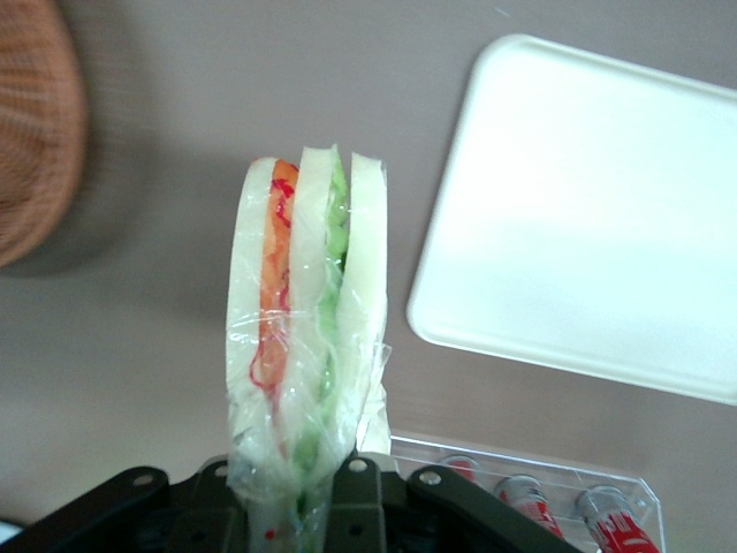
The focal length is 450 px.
Depth of pixel (354, 372) from the viewer?
Answer:
11.6 centimeters
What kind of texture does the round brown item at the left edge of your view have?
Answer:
Woven, like wicker
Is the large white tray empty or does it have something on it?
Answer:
It's empty
Find out if pixel (135, 151) is farther than 20 centimeters from the camera
Answer:
yes
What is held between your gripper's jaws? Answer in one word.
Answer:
Sandwich
is the camera less than 27 centimeters away from the tray at (587, 207)
Answer:
no
